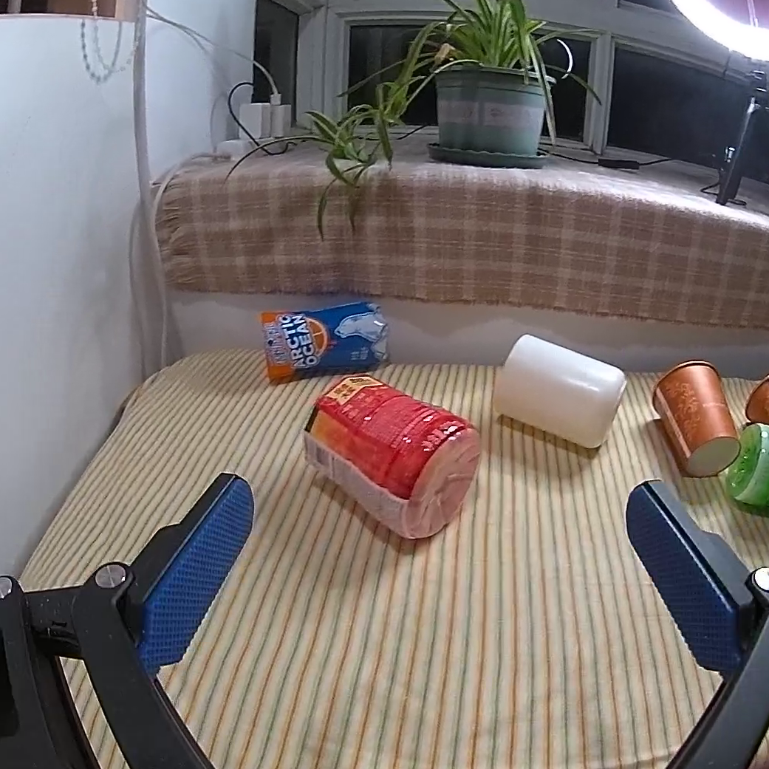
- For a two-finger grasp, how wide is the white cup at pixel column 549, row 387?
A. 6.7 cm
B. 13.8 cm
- A
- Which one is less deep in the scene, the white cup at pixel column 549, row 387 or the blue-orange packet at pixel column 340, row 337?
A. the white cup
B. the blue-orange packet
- A
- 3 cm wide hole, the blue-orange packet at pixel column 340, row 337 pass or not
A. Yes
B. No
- B
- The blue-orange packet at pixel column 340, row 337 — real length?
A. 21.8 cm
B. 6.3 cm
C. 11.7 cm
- C
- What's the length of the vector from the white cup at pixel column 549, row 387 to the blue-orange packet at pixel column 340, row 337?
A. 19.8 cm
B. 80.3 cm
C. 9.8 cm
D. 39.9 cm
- A
